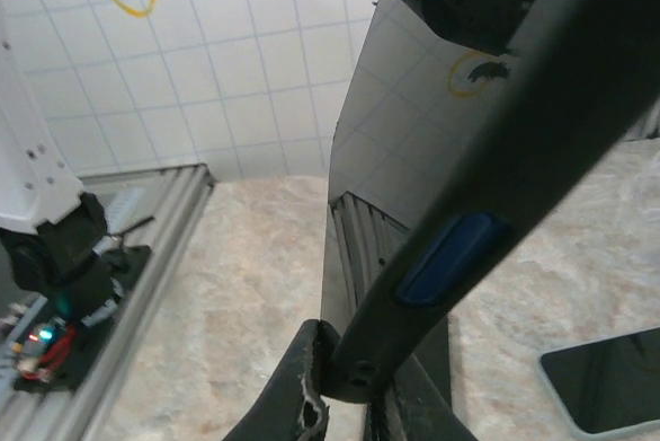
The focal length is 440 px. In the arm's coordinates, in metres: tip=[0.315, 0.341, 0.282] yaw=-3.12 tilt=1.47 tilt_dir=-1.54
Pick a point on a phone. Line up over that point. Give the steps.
Phone: at (626, 380)
Going straight down, the gripper lands: below the image
Offset right in the image ≈ 0.189 m
Offset up in the image ≈ 0.149 m
Image right, in the arm's axes = (cos(yaw), sin(yaw)) = (cos(-3.12), sin(-3.12)) = (-1.000, -0.022)
Image up, in the arm's axes = (-sin(yaw), cos(yaw)) = (0.022, -1.000)
Move = offset right · image right + offset up · image up = 0.189 · (-1.000, -0.022) + 0.149 · (0.022, -1.000) = (-0.186, -0.153) m
Goal = tip + move = (0.315, 0.341) + (-0.186, -0.153) = (0.129, 0.188) m
Length of the move = √((-0.186)² + (-0.153)²) = 0.241 m
Lined up already (within 0.02 m)? 0.241 ≥ 0.02, so no
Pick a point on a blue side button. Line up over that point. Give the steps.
Blue side button: at (448, 255)
Going straight down, the gripper lands: below the image
Offset right in the image ≈ 0.017 m
Offset up in the image ≈ -0.021 m (as if seen from straight overhead; perspective puts the point's pixel above the landing spot)
Image right, in the arm's axes = (cos(yaw), sin(yaw)) = (cos(-3.12), sin(-3.12)) = (-1.000, -0.022)
Image up, in the arm's axes = (-sin(yaw), cos(yaw)) = (0.022, -1.000)
Move = offset right · image right + offset up · image up = 0.017 · (-1.000, -0.022) + (-0.021) · (0.022, -1.000) = (-0.017, 0.021) m
Goal = tip + move = (0.315, 0.341) + (-0.017, 0.021) = (0.298, 0.362) m
Length of the move = √((-0.017)² + 0.021²) = 0.027 m
Lined up already (within 0.02 m)? 0.027 ≥ 0.02, so no
